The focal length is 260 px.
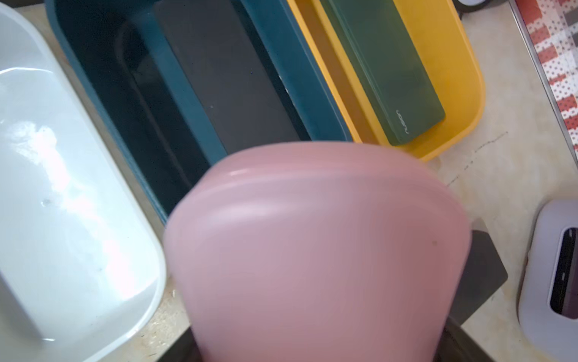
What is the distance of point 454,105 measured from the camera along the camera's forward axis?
27.9 cm

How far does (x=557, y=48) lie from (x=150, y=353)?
65.6 centimetres

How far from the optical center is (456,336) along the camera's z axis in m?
0.071

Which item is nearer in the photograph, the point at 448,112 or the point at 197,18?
the point at 197,18

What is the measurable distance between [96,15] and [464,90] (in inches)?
14.09

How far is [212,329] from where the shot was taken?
0.231ft

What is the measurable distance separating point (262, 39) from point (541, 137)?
0.420 metres

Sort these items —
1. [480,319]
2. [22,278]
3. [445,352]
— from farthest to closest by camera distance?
[480,319] > [22,278] > [445,352]

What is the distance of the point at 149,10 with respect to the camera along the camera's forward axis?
26.4cm

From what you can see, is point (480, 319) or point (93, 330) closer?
point (93, 330)

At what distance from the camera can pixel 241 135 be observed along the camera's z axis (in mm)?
253

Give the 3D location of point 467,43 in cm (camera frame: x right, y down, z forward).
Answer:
(18.9, -13.5, 25.2)

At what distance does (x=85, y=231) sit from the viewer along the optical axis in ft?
0.806

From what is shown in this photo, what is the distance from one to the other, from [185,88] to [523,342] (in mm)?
522

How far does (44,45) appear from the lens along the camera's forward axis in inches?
7.73

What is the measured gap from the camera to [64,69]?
0.697ft

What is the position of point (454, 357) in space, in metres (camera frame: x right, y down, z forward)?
(0.047, 0.047, 0.067)

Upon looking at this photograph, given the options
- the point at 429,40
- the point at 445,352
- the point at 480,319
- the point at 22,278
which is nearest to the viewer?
the point at 445,352

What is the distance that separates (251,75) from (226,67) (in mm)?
24

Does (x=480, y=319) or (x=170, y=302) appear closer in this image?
(x=170, y=302)

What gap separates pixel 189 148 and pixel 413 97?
0.250 m

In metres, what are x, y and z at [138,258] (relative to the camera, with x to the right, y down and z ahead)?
(-0.137, 0.067, 0.253)

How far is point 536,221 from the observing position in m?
0.333
